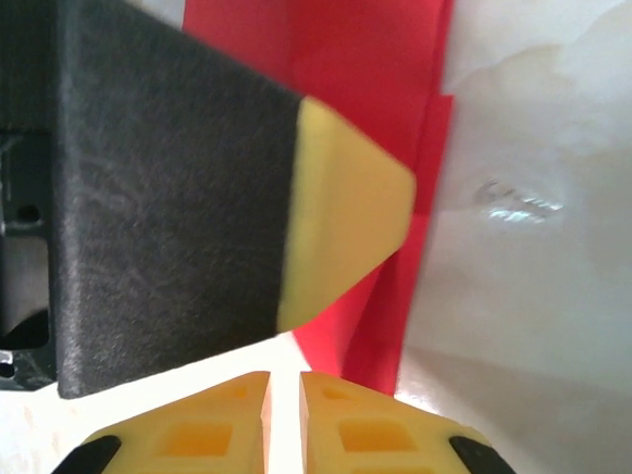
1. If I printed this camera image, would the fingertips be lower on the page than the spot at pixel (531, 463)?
No.
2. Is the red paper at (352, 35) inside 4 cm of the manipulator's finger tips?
No.
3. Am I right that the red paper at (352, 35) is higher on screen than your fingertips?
Yes.
